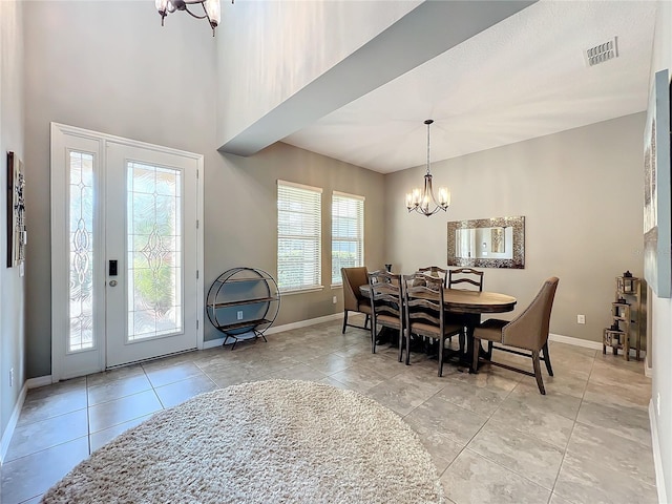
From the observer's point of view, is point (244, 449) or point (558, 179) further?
point (558, 179)

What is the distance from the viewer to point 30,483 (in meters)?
1.60

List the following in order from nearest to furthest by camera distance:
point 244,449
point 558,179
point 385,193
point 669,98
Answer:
point 669,98 → point 244,449 → point 558,179 → point 385,193

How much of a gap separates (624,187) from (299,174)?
4.42m

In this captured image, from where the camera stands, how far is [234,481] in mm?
1583

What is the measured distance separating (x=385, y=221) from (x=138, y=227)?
14.9 ft

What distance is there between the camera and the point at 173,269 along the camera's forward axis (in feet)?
11.5

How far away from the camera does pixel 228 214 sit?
13.0 ft

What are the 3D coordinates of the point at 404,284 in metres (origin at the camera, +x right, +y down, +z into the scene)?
(0.77, 0.36, 3.23)

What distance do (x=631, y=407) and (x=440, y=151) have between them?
13.1ft

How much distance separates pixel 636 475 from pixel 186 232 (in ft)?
14.3

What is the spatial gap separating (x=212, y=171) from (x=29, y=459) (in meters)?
3.13

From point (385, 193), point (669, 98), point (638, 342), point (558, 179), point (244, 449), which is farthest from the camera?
point (385, 193)

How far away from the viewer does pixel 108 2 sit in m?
3.04

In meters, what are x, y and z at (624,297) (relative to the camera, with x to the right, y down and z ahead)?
(3.57, 0.57, 3.54)

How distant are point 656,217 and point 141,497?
9.16 ft

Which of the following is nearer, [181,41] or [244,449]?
[244,449]

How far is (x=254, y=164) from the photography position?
4250 millimetres

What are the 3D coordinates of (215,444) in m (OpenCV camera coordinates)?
(-0.78, 1.26, 1.87)

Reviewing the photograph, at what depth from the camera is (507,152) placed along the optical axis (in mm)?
4535

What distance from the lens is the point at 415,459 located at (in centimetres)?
175

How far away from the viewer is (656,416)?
184 centimetres

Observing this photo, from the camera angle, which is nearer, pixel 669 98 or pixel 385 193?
pixel 669 98
